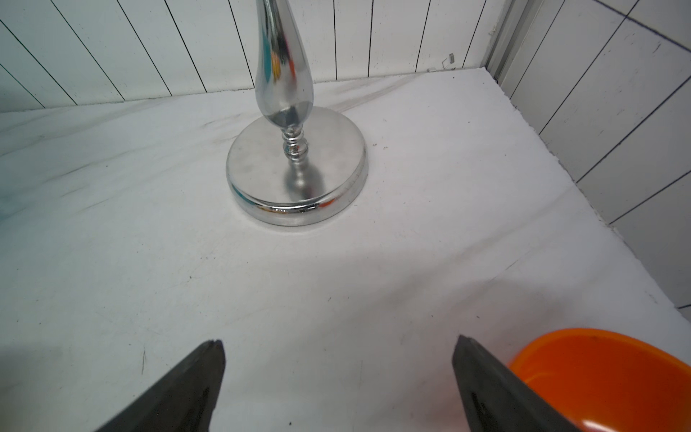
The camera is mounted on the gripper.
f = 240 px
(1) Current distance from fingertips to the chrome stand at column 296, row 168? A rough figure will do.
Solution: Close to 7 inches.
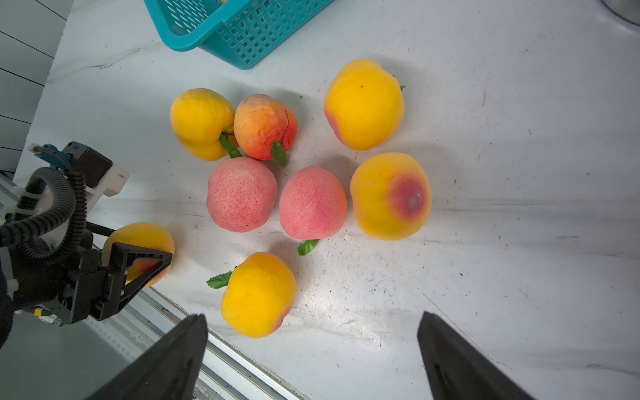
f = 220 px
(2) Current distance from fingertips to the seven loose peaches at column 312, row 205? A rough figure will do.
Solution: Close to 5 inches.
